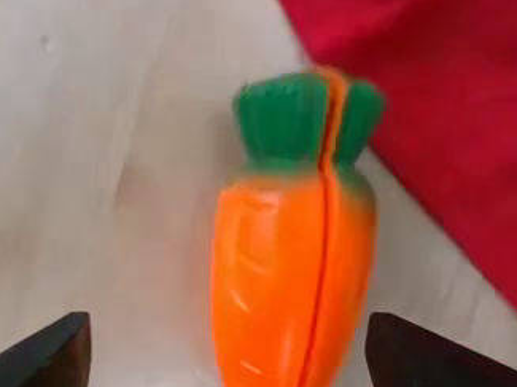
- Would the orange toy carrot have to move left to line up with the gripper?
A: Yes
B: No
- A
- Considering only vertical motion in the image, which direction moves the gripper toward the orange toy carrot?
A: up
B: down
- A
